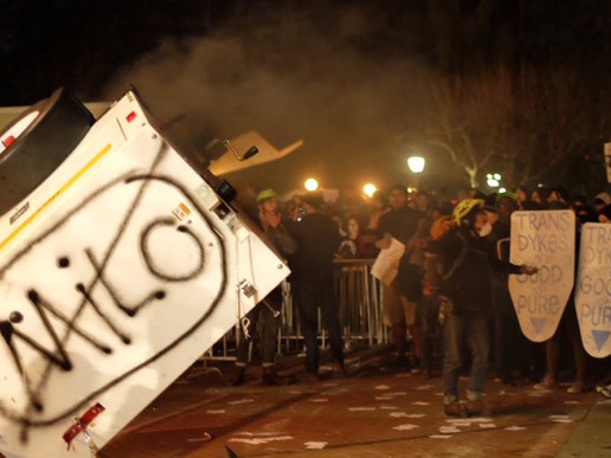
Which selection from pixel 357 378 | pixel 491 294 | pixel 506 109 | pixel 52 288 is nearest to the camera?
pixel 52 288

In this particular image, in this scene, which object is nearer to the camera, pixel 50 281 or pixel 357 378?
pixel 50 281

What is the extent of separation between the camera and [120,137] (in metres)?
4.98

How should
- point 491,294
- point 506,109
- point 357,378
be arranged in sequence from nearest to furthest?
point 491,294 → point 357,378 → point 506,109

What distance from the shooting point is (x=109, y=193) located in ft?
16.1

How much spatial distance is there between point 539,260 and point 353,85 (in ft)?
30.9

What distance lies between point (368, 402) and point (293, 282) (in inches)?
91.4

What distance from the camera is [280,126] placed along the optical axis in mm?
15623

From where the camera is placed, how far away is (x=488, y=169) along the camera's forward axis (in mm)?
44072

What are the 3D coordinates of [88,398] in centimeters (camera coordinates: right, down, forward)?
(-95, 74, 503)

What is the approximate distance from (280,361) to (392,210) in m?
2.32

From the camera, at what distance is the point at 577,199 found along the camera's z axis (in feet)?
41.8

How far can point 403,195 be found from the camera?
44.9 ft

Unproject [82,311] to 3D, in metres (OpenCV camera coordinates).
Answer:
(-0.95, 0.36, 4.91)

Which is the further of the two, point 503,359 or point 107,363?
point 503,359

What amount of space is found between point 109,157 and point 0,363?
1.00m

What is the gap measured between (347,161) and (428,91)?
10728 mm

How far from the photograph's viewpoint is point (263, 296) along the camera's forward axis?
4.98 meters

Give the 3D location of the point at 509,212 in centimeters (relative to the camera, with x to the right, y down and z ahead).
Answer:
(215, -17, 1184)

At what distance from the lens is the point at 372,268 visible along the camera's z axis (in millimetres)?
13289

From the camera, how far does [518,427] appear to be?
895cm

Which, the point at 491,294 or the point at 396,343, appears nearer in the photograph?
the point at 491,294

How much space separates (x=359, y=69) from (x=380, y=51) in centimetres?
485
